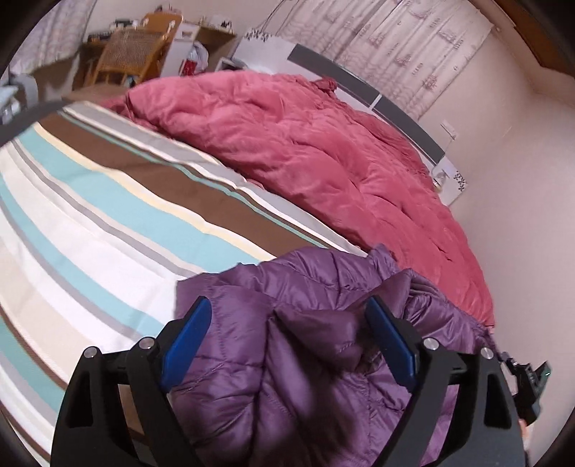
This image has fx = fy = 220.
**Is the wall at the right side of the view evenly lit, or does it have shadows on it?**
It has soft shadows.

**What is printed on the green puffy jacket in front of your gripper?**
The puffy item in front of the gripper is purple, not green, and no print is visible on it.

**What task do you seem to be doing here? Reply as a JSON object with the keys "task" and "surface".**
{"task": "handling or folding a purple puffy garment", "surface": "bed with a striped sheet"}

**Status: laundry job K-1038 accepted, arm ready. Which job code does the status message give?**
K-1038

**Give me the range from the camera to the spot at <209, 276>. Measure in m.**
0.15

